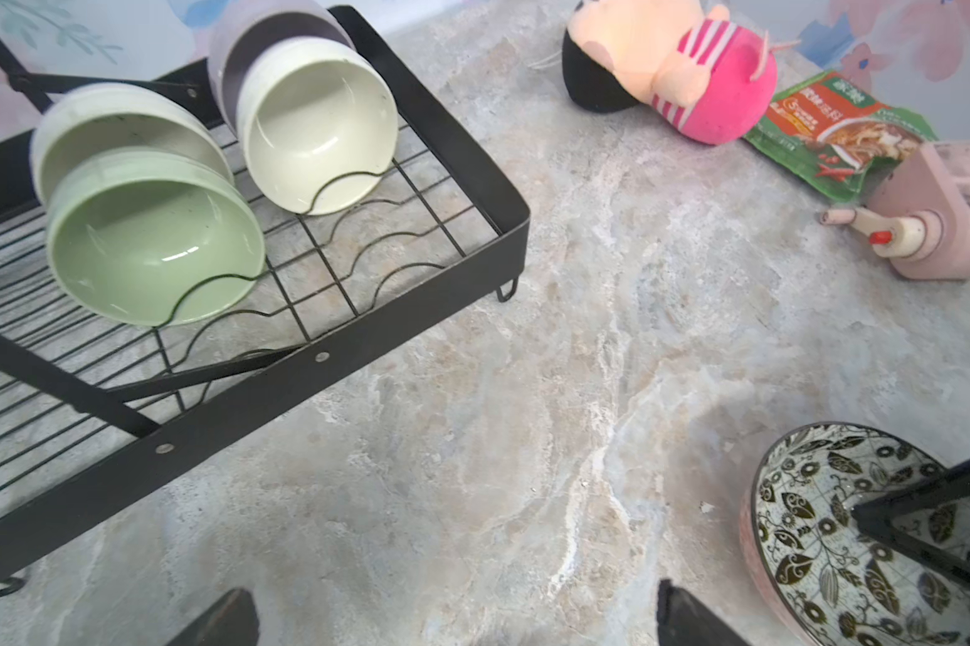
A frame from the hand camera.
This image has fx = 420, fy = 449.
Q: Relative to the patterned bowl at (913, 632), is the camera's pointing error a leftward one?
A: yes
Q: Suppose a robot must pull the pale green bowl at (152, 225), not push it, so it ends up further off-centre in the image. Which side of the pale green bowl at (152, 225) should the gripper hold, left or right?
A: left
